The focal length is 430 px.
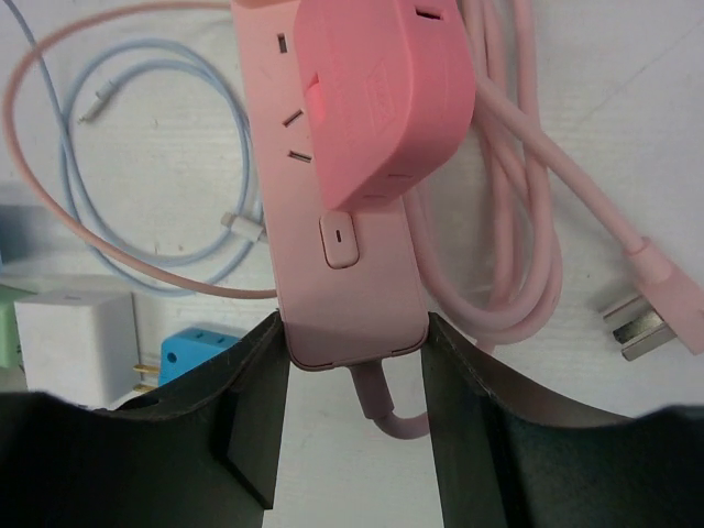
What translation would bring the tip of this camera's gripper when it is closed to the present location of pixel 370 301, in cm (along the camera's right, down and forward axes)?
(0.4, -0.8, -1.8)

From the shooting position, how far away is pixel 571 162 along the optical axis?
0.164 meters

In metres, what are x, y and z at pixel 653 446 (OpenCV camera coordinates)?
(0.024, 0.014, 0.035)

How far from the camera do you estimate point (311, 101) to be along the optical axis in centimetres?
12.5

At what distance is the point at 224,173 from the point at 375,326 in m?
0.131

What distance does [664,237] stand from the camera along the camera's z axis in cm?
18.0

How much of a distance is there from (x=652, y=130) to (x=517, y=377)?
145 millimetres

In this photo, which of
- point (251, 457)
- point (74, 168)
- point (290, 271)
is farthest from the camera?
point (74, 168)

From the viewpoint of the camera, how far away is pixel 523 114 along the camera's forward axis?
0.163 m

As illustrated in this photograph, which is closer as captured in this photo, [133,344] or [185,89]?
[185,89]

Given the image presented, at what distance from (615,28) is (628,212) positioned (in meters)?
0.074

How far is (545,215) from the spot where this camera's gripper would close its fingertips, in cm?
8.6

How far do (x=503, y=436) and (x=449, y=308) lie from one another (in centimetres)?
10.4

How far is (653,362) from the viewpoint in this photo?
0.189 metres

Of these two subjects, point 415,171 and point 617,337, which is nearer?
point 415,171

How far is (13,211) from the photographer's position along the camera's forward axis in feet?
0.827

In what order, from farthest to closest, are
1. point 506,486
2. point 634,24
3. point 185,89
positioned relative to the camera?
point 185,89
point 634,24
point 506,486

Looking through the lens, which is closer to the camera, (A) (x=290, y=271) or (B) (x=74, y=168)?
(A) (x=290, y=271)

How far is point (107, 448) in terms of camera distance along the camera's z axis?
47mm

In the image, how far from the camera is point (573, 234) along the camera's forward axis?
187 millimetres

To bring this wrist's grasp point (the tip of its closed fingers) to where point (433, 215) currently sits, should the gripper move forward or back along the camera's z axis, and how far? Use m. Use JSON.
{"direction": "forward", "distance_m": 0.048}

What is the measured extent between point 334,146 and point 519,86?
102 mm

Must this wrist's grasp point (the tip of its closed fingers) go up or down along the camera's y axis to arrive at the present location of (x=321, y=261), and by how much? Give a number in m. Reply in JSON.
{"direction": "up", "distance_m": 0.021}

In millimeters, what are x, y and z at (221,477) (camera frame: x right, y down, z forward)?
(-24, 36, 75)

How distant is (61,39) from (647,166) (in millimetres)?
291

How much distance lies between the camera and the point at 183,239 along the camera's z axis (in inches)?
9.07

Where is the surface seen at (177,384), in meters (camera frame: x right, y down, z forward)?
(-0.037, 0.023, 0.086)
